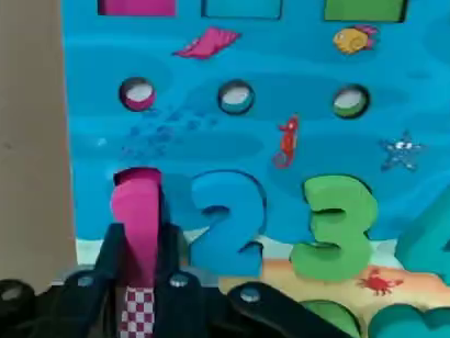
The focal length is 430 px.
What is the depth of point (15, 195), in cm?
16.4
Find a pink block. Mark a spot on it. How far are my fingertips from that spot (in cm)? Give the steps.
Where the fingertips would meet: pixel (145, 247), depth: about 15.6 cm
Pink block: pixel (137, 191), depth: about 14.2 cm
Ahead = object depth - fingertip depth = 14.2 - 15.6 = -1.4 cm
Right of the fingertips: about -0.2 cm
Down from the fingertips: about -2.3 cm
Straight-line distance = sqrt(ahead^2 + right^2 + down^2) = sqrt((-1.4)^2 + (-0.2)^2 + (-2.3)^2) = 2.7 cm
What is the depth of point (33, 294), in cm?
10.9
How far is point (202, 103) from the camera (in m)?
0.14
